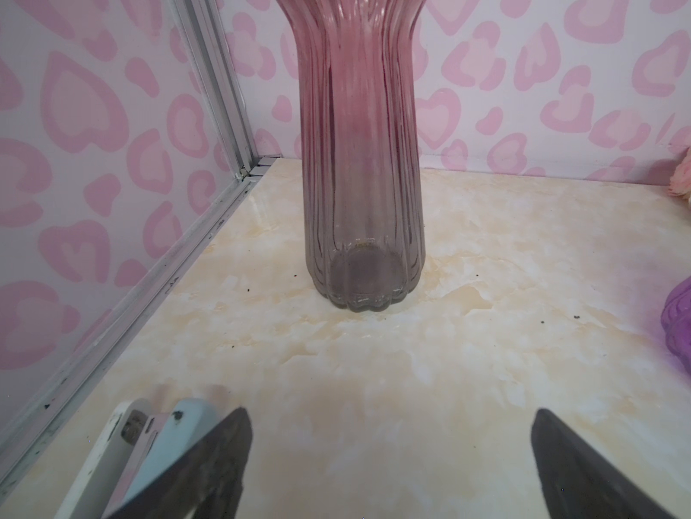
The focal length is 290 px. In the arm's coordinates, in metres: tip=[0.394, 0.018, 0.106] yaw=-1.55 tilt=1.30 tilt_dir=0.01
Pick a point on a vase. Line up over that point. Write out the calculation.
Vase: at (360, 157)
Going straight down, the gripper lands at: (382, 500)
Gap right in the picture: about -0.014 m
Gap up in the picture: about 0.127 m
Picture right, in the arm's axes = (cos(yaw), sin(yaw)) = (cos(-1.55), sin(-1.55)) = (0.021, -1.000)
Picture up, in the arm's axes = (-sin(yaw), cos(yaw)) = (1.000, 0.021)
Move = gap right * picture right + gap up * picture up = -0.014 * (0.021, -1.000) + 0.127 * (1.000, 0.021) = (0.127, 0.017) m
Target = tip + move = (0.394, 0.018) + (0.127, 0.017) = (0.521, 0.035) m
Length of the move = sqrt(0.127^2 + 0.017^2) = 0.128 m
Lined up to begin with (within 0.02 m)? 0.128 >= 0.02, so no
